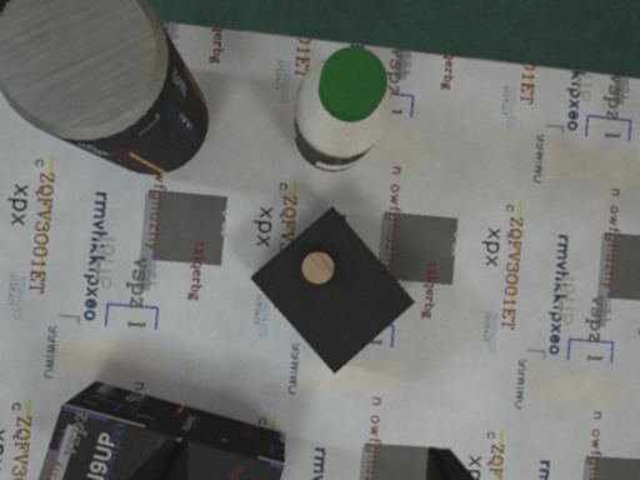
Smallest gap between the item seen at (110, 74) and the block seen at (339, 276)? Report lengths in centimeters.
8.4

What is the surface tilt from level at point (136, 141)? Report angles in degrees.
90

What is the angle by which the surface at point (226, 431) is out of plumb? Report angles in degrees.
0

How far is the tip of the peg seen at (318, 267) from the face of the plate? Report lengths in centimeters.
0.8

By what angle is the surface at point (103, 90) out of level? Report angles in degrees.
0

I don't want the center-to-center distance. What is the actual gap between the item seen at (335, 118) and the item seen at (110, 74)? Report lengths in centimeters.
5.7

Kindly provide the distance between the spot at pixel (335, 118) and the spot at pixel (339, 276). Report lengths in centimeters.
10.4

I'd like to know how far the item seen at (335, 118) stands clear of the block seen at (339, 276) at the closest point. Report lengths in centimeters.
2.4

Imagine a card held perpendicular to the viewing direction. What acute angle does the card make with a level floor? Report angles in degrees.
4

